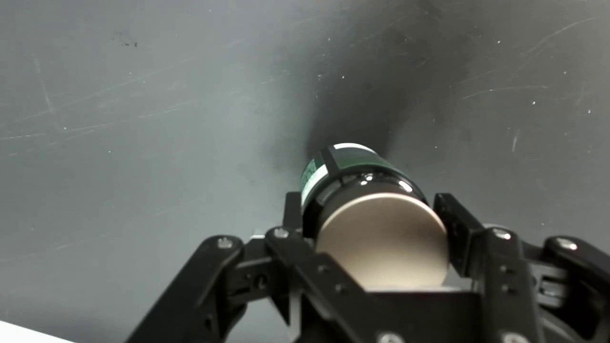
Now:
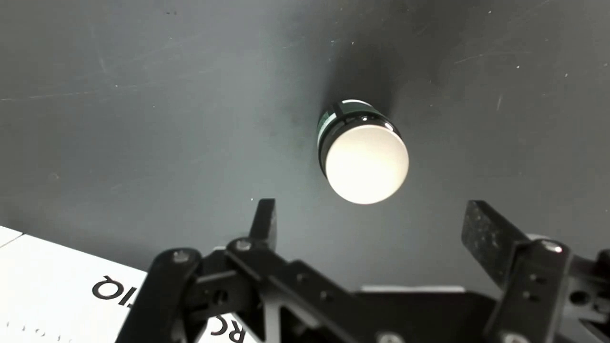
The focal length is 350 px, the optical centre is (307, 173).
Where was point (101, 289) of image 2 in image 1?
out of view
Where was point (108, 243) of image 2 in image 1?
[54, 313]
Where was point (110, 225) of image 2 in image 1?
[57, 292]
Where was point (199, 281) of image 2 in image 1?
on the gripper
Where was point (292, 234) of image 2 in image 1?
hidden
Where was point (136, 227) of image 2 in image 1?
[88, 295]
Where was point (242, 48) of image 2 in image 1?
[215, 84]
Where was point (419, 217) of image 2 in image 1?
hidden
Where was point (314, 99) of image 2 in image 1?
[299, 142]
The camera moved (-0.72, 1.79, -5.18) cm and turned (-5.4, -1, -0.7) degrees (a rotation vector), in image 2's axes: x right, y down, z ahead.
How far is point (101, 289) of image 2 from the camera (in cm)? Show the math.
In image 1: out of view, so can't triangulate
Depth by eye ≈ 35.8 cm
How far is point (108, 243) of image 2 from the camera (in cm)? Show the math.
In image 1: (54, 313)
Lens distortion: small
Corrected for the turn = (54, 313) rotated by (5.4, 1, 0.7) degrees = (70, 272)
Parallax in x = 70 - 108 = -38 px
Pixels from centre = 70 - 307 = -237 px
Depth = (focal length * move right - pixels from centre * move ahead) / parallax = (350 * (-0.72) - (-237) * (-5.18)) / (-38) = (-252 - 1227.66) / (-38) = -1479.66 / (-38) = 38.9 cm
